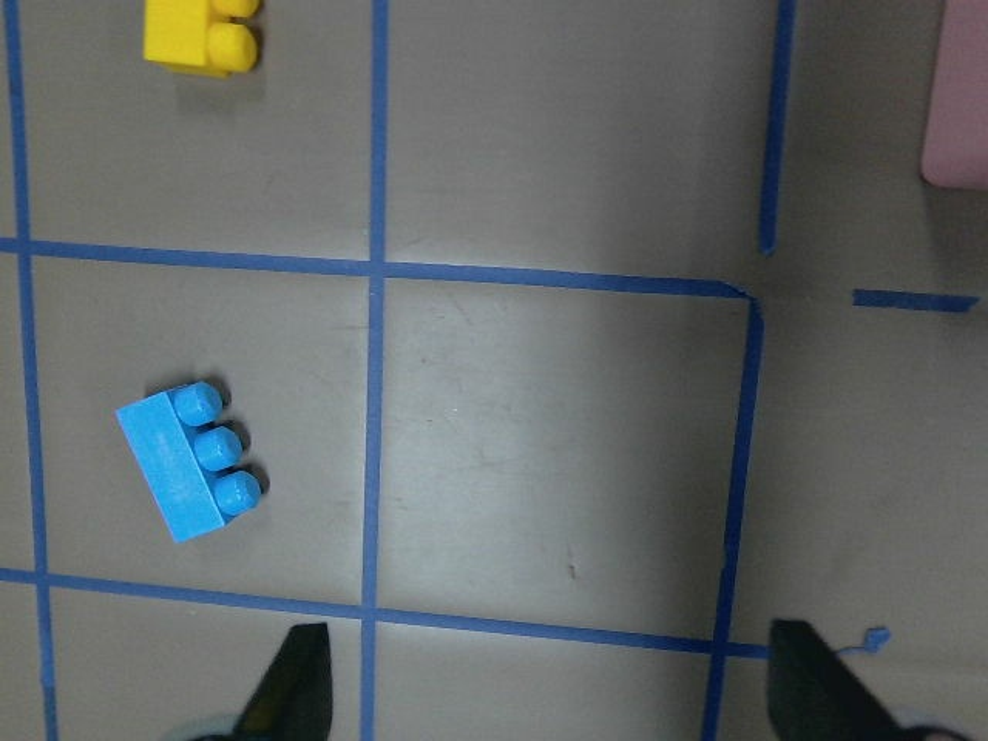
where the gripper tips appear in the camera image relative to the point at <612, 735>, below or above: Above
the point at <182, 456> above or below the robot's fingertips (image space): Above
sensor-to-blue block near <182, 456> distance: 45.8 cm
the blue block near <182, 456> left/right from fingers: Left by 21.6 cm
